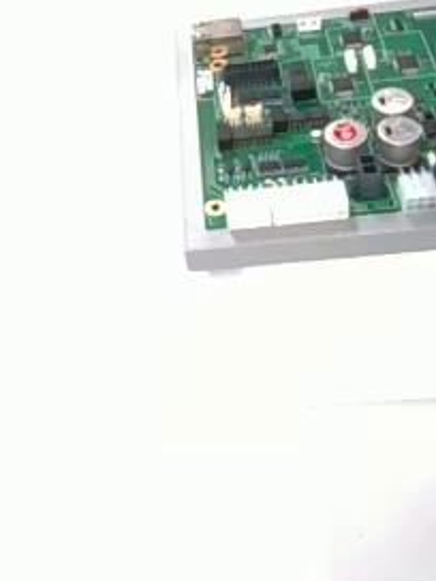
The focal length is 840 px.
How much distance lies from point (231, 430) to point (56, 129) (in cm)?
28.2

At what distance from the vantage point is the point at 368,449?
458 mm

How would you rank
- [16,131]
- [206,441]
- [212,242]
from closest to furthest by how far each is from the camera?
[212,242] → [206,441] → [16,131]

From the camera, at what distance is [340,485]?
17.68 inches

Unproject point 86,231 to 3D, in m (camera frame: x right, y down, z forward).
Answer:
(-0.088, -0.040, 0.563)

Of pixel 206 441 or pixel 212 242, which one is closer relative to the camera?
pixel 212 242

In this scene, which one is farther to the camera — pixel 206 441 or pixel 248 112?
pixel 206 441

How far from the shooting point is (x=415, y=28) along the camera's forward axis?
43.3cm

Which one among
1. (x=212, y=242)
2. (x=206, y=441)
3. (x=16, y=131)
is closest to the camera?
(x=212, y=242)

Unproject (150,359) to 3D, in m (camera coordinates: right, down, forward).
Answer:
(-0.040, 0.039, 0.501)

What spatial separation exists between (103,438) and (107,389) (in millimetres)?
30

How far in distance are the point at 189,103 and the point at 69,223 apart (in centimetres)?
18.4

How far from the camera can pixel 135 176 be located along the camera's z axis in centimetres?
59.2

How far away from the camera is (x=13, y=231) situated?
1.864 feet

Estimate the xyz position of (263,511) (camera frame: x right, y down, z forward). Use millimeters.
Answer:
(21, 106, 446)

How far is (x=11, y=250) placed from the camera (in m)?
0.558

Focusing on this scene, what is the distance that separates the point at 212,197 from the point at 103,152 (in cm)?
25.3

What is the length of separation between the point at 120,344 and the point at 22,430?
0.074 m

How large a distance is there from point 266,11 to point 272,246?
15.86 inches

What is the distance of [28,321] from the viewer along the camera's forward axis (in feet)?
1.717

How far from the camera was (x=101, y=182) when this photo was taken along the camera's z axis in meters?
0.590

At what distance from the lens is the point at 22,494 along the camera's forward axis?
45.8 cm
